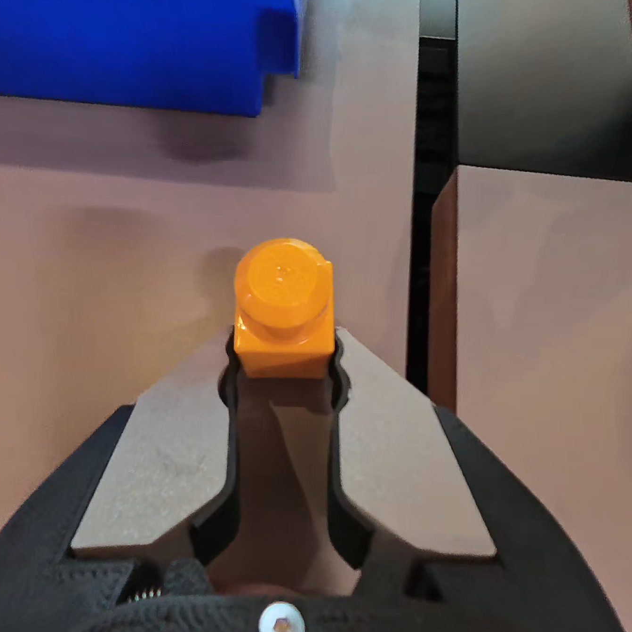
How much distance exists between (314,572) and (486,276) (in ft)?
0.460

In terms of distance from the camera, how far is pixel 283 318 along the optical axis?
10.4 cm

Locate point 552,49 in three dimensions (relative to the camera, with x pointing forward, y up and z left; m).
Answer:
(0.229, 0.135, -0.121)

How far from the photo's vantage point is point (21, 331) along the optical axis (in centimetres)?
14.8

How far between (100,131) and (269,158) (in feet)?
0.274

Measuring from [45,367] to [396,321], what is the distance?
14.6 cm

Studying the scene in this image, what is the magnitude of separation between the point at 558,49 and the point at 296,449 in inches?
9.69

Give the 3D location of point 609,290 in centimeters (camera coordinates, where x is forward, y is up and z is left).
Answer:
(17.8, 0.8, -12.5)

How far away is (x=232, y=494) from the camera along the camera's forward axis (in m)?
0.068

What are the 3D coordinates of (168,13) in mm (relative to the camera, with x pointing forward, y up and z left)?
(152, 109, 56)

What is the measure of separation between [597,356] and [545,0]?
7.96 inches

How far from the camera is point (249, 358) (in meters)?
0.120

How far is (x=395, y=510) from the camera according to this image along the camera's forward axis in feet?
0.218

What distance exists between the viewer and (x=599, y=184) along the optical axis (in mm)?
199

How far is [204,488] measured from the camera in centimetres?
6.8

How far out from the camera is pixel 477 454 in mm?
81

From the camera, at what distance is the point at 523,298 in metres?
0.173
